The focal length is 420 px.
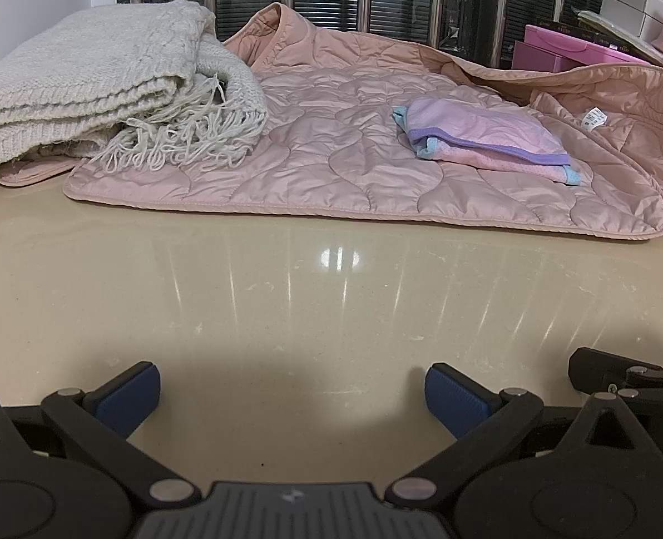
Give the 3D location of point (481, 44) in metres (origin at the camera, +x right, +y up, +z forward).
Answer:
(0.313, 0.451, 0.717)

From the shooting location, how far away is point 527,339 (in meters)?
0.186

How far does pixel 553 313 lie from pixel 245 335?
0.523 feet

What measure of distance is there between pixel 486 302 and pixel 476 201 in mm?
95

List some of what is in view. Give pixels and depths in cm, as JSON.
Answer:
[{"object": "beige countertop", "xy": [295, 290], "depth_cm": 20.5}, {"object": "pink quilted jacket", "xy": [351, 167], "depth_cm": 30.3}]

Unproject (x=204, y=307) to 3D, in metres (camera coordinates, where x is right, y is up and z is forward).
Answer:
(-0.060, -0.018, 0.191)

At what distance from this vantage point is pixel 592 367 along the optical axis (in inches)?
5.68

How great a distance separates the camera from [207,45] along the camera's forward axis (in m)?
0.378

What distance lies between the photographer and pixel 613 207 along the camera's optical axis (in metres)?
0.299

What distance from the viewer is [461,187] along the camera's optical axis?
28.9cm

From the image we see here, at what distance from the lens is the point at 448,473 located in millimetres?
65

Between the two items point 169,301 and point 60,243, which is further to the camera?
point 60,243

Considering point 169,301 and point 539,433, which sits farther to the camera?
point 169,301

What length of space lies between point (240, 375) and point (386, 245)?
120 millimetres

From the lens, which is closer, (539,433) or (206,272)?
(539,433)

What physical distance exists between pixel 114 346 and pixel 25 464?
0.402ft

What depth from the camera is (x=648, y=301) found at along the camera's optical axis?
0.215 metres

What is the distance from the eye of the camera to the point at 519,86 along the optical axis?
1.765 feet
